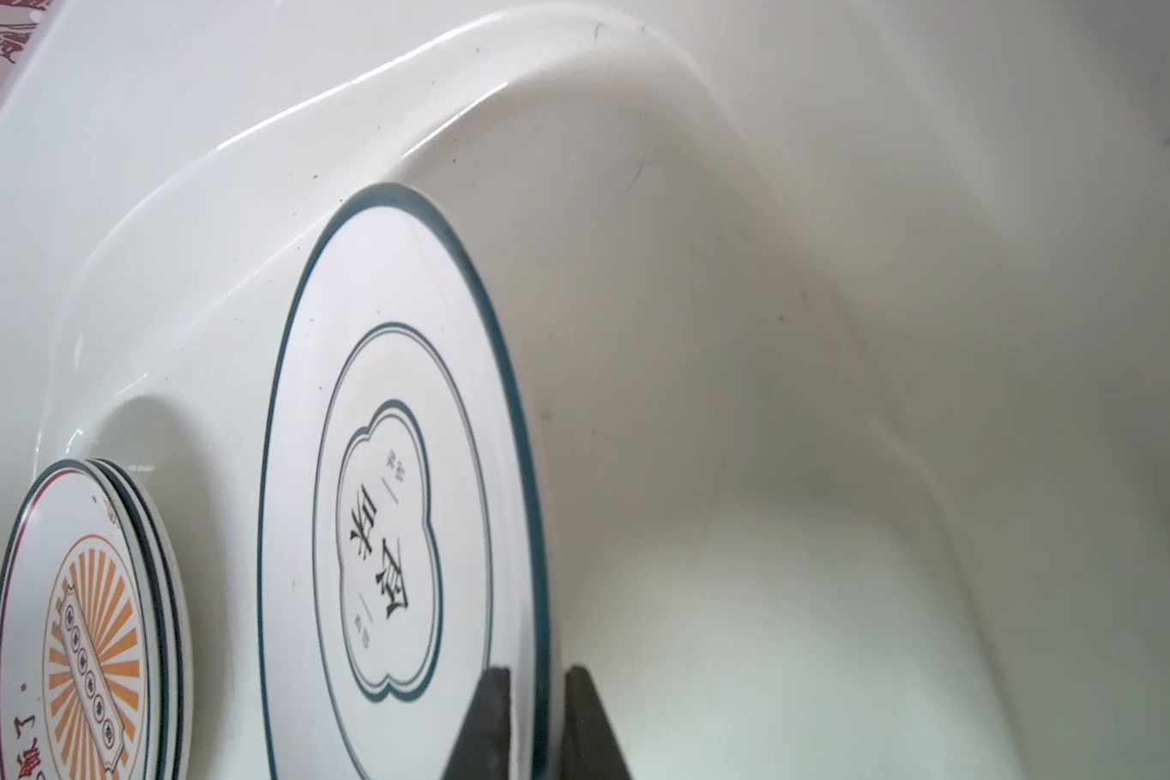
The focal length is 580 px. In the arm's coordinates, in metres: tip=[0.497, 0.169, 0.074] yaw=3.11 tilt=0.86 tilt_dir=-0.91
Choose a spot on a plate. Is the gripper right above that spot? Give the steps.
Plate: at (401, 507)
Spot straight below the gripper: (651, 625)
Error right in the image ≈ -0.065 m
Error up in the image ≈ 0.023 m
Image right, in the arm's axes = (cos(yaw), sin(yaw)) = (cos(3.11), sin(3.11)) = (-1.000, 0.032)
Image up, in the arm's axes = (-sin(yaw), cos(yaw)) = (-0.032, -1.000)
Move = error right * image right + error up * image up = -0.065 * (-1.000, 0.032) + 0.023 * (-0.032, -1.000) = (0.064, -0.025) m
New position = tip + move = (0.497, 0.169) + (0.064, -0.025) = (0.561, 0.144) m
Distance to move = sqrt(0.064^2 + (-0.025)^2) = 0.069 m
Lined up (within 0.02 m)? 0.069 >= 0.02, so no
